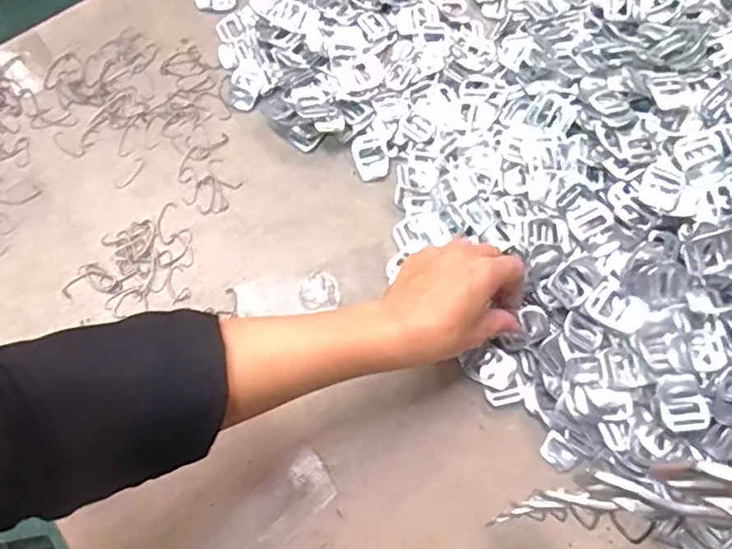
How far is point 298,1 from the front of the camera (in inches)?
23.20

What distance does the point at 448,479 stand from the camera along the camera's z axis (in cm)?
44.7

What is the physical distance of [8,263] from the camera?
0.517 metres

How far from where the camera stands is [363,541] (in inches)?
17.15

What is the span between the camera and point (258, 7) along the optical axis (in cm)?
58.2

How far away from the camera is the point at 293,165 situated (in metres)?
0.551

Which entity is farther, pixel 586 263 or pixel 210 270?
pixel 210 270

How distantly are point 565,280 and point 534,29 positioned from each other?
0.255m

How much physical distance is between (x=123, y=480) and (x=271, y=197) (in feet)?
0.926

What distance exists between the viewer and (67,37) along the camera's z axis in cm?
59.5

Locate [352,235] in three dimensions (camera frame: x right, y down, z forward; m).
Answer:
(-0.011, -0.033, 0.521)

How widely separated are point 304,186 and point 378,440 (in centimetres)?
22.6

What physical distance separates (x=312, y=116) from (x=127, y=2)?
0.243 m

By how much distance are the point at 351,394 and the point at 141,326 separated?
19.7cm

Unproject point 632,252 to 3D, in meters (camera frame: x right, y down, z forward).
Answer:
(0.193, -0.016, 0.447)

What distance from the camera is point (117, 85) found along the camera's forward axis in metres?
0.581

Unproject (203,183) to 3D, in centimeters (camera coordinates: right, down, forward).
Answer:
(-14.2, -7.9, 54.1)

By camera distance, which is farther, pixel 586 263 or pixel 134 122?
pixel 134 122

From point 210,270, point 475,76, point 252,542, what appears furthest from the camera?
point 475,76

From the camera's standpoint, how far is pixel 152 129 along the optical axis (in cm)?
56.3

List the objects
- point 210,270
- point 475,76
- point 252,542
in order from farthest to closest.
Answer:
point 475,76 > point 210,270 > point 252,542

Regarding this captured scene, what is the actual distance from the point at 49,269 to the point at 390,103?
323 mm

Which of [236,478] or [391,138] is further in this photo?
[391,138]
